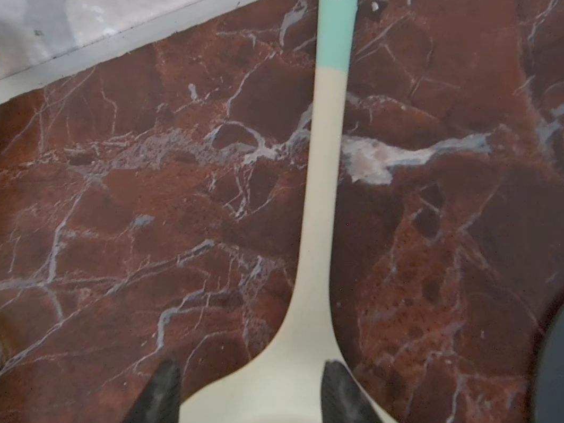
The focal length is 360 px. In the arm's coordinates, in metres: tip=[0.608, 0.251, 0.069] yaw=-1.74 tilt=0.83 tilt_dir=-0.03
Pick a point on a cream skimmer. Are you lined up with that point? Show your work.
Cream skimmer: at (321, 161)
Where the gripper would land if it went straight down: (266, 359)
Gap right in the picture ≈ 0.024 m
Gap up in the picture ≈ 0.072 m
Picture right, in the arm's axes = (cos(yaw), sin(yaw)) = (cos(-1.74), sin(-1.74)) = (-0.168, -0.986)
Picture up, in the arm's axes = (-sin(yaw), cos(yaw)) = (0.986, -0.168)
Move = gap right × picture right + gap up × picture up = 0.024 × (-0.168, -0.986) + 0.072 × (0.986, -0.168) = (0.067, -0.036) m
Target = tip + move = (0.608, 0.251) + (0.067, -0.036) = (0.675, 0.215) m
Distance to move = √(0.067² + (-0.036)²) = 0.076 m
Lined up (within 0.02 m)? 0.076 ≥ 0.02, so no
